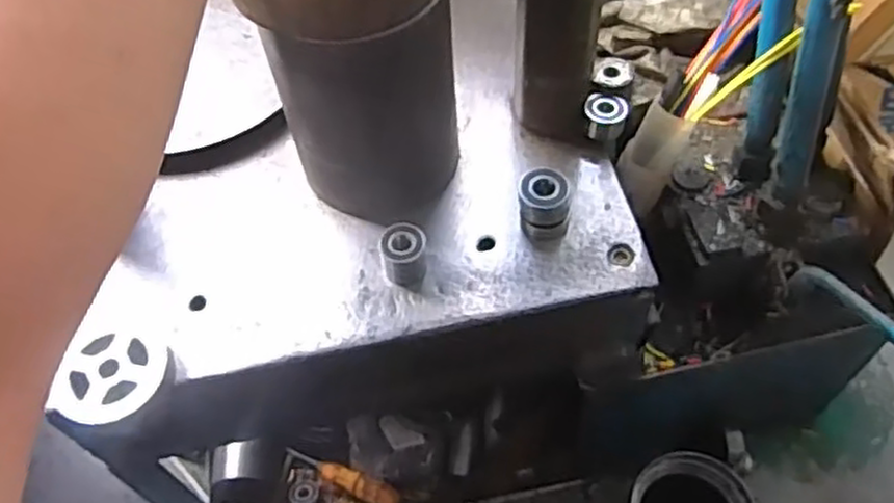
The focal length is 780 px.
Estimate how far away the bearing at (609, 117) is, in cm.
65.2
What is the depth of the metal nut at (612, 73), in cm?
66.0
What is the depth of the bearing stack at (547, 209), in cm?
60.5
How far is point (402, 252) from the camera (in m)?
0.567
